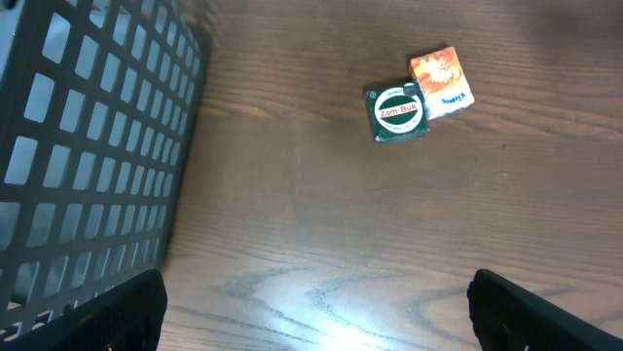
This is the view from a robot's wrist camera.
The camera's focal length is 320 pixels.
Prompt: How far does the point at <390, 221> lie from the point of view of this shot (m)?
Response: 0.381 metres or so.

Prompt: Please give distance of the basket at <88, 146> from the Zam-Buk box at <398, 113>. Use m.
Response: Somewhere around 0.303 metres.

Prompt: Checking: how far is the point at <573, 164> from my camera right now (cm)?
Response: About 37.4 centimetres.

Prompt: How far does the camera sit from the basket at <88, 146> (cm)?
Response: It's roughly 21.1 centimetres from the lens.

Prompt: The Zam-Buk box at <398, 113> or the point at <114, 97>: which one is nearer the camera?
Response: Looks like the point at <114, 97>.

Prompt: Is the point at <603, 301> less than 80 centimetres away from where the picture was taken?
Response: Yes

